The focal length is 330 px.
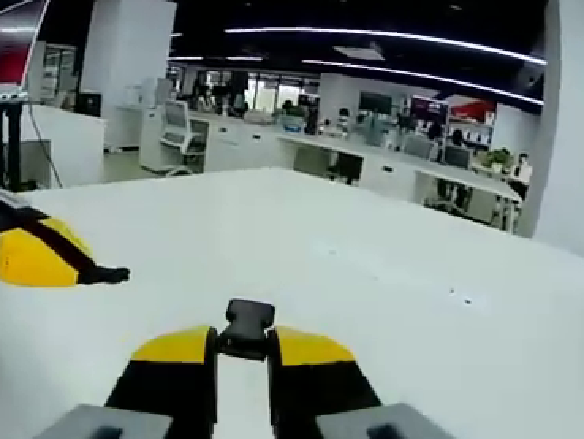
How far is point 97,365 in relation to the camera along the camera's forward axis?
210 millimetres

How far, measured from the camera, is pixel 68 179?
1772 millimetres

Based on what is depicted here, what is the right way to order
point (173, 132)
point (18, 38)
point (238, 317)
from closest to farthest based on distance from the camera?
point (238, 317) < point (18, 38) < point (173, 132)

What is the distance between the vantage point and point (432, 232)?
2.485ft

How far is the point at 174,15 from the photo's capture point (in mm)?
4363

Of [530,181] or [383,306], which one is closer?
[383,306]

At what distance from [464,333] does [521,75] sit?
223.71 inches

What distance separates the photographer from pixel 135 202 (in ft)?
1.932

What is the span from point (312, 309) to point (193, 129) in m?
3.448

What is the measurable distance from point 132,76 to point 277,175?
426.6 centimetres

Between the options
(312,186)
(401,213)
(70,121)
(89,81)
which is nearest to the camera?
(401,213)

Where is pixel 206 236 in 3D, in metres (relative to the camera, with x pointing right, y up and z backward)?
(-0.131, -0.028, -0.504)

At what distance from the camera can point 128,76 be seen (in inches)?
162.72

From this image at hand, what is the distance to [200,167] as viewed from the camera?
11.424 feet

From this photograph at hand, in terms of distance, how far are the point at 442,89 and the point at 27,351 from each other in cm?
580.7

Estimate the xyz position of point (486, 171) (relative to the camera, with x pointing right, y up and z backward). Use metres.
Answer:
(2.550, 0.537, -3.782)

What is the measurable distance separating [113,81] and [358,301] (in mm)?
4884

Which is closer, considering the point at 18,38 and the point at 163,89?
the point at 18,38

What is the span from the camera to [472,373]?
0.920 ft

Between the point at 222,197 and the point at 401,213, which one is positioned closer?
the point at 222,197

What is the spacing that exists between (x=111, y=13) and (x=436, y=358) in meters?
5.500

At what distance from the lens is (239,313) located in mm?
140

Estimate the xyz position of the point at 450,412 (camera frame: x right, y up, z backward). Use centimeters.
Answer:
(14.0, -16.6, -22.8)
